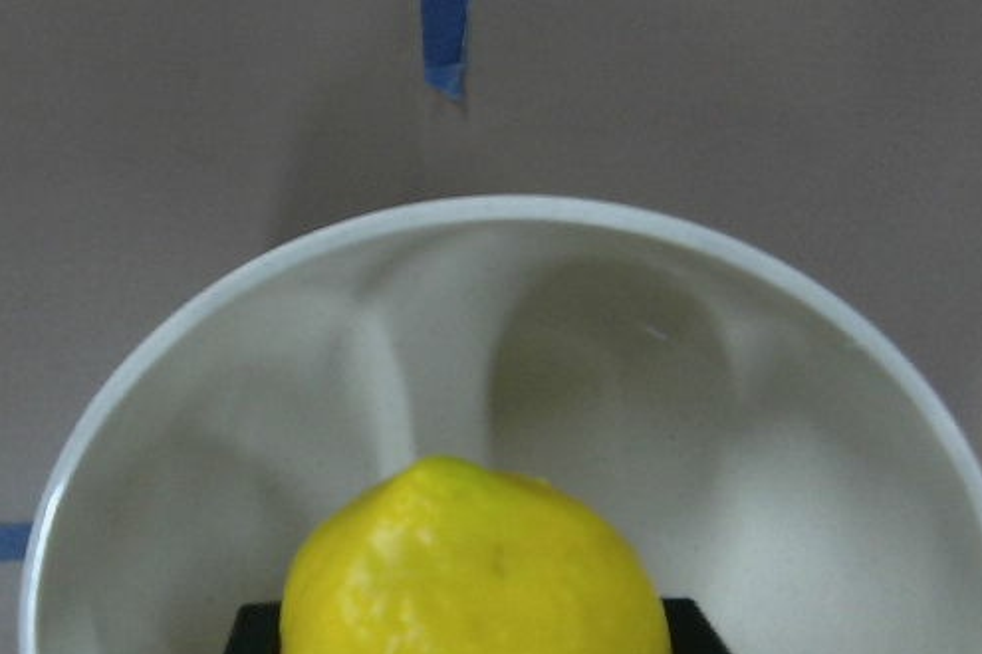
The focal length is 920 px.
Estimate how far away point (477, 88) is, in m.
0.191
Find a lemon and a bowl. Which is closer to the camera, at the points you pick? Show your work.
Lemon: pixel (475, 631), depth ~ 12.5 cm
Bowl: pixel (627, 355), depth ~ 20.1 cm
Depths: 12.5 < 20.1
Answer: lemon
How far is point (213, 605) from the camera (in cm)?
18.9
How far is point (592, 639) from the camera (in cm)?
12.8
